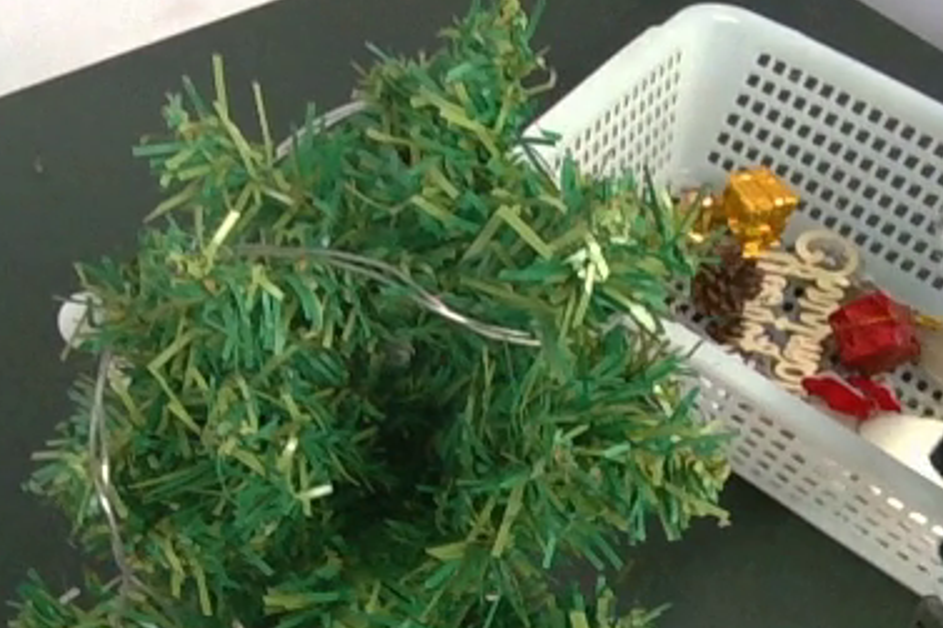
the red ornament at x=876, y=334 breadth	4.6 centimetres
camera-to-red ornament at x=876, y=334 distance	54.0 centimetres
distance camera to the pine cone at x=726, y=283	55.5 centimetres
the pine cone at x=726, y=283 to the red ornament at x=876, y=334 straight line	8.5 centimetres
